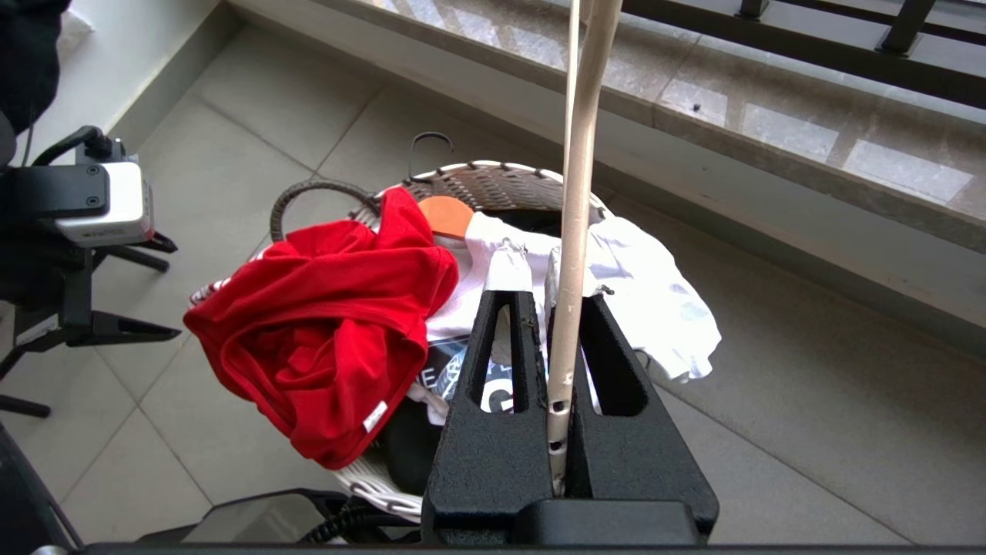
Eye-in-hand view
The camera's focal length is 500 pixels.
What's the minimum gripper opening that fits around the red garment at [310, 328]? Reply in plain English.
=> I'd say 20.6 cm.
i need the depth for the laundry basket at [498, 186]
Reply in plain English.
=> Its depth is about 52.5 cm.
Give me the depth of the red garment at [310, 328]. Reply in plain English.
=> That's 43.4 cm.
